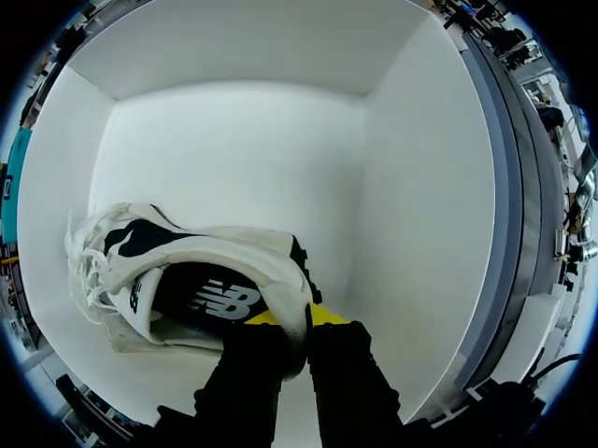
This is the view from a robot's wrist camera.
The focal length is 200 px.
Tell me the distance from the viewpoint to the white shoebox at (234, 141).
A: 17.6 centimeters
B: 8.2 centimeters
A
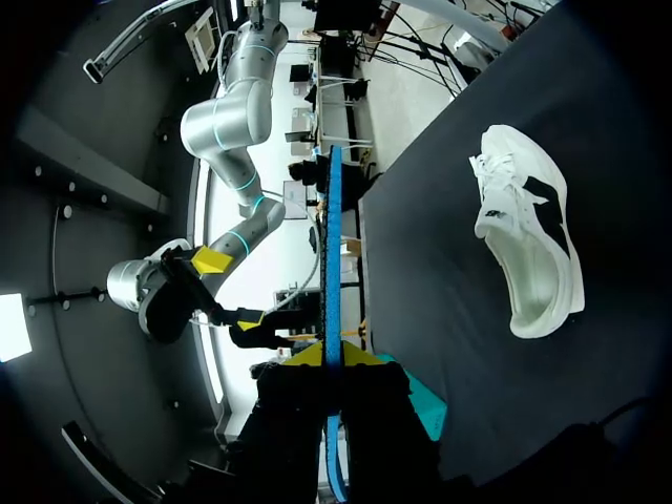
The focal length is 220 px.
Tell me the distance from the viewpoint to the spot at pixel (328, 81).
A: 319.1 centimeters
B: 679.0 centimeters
A
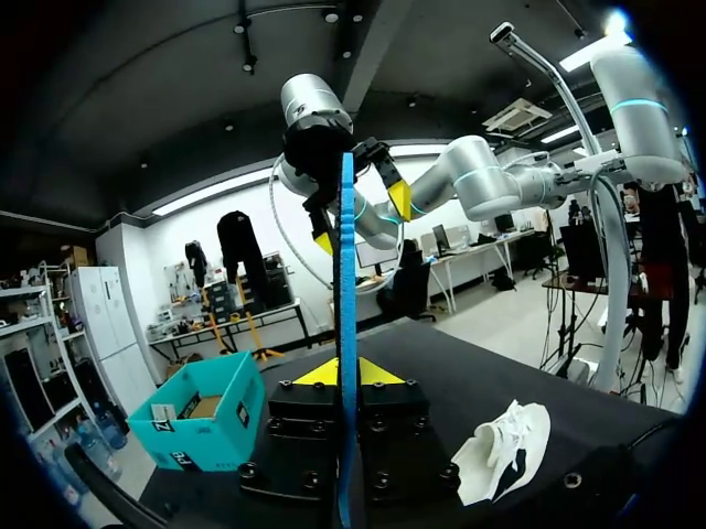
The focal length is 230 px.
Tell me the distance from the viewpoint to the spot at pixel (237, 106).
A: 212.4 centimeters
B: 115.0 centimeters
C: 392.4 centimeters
A
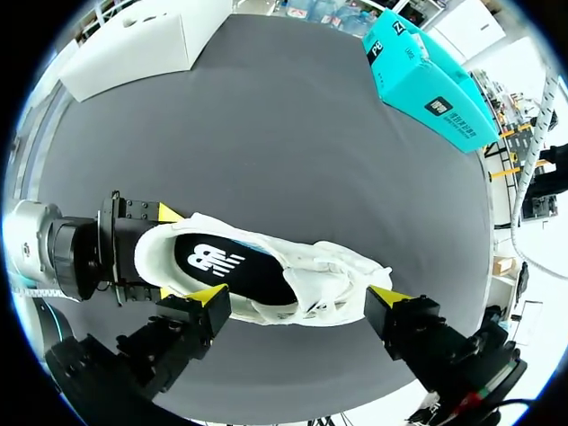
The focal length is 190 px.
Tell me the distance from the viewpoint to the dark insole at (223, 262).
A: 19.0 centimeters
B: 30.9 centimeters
A
